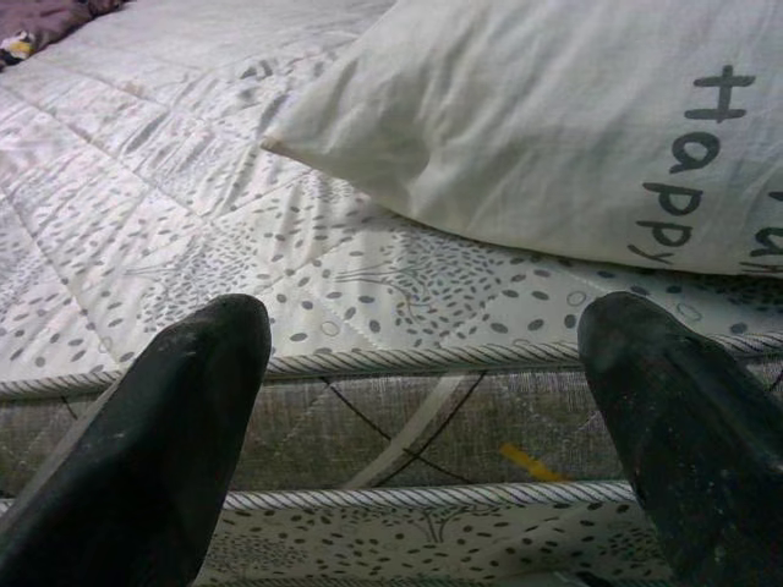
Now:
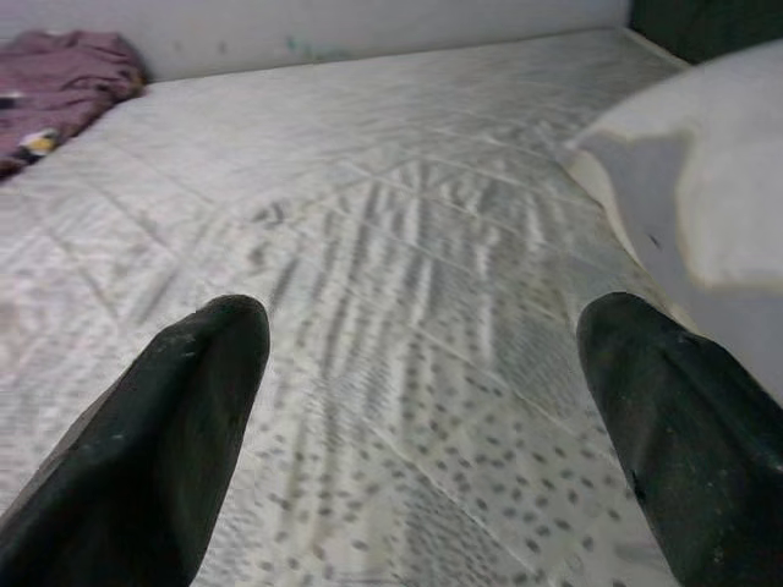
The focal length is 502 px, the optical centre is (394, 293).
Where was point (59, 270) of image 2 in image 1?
[45, 127]
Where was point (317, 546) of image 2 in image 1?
[315, 260]
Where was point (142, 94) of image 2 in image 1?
[122, 9]
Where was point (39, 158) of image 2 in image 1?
[19, 60]
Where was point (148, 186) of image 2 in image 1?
[133, 66]
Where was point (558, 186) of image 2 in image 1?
hidden
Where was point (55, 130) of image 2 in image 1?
[34, 35]
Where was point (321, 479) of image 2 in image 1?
[317, 221]
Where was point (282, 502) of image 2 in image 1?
[279, 239]
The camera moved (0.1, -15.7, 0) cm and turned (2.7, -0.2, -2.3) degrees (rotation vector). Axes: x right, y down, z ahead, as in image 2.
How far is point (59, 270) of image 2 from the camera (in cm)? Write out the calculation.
Same point in image 1: (45, 127)
Lens distortion: small
With the camera's turn undone = (45, 127) rotated by (-2.7, 0.2, 2.3) degrees = (59, 140)
Parallax in y = 140 - 270 = -130 px
Pixels from centre = 140 - 293 = -153 px
Depth = (focal length * move down - pixels from centre * move ahead) / parallax = (502 * (-15.7) - (-153) * 0) / (-130) = (-7881.4 - 0) / (-130) = -7881.4 / (-130) = 60.6 cm
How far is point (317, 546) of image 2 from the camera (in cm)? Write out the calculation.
Same point in image 1: (315, 260)
Lens distortion: small
With the camera's turn undone = (315, 260) rotated by (-2.7, 0.2, 2.3) degrees = (318, 281)
Parallax in y = 281 - 546 = -265 px
Pixels from centre = 281 - 293 = -12 px
Depth = (focal length * move down - pixels from centre * move ahead) / parallax = (502 * (-15.7) - (-12) * 0) / (-265) = (-7881.4 - 0) / (-265) = -7881.4 / (-265) = 29.7 cm
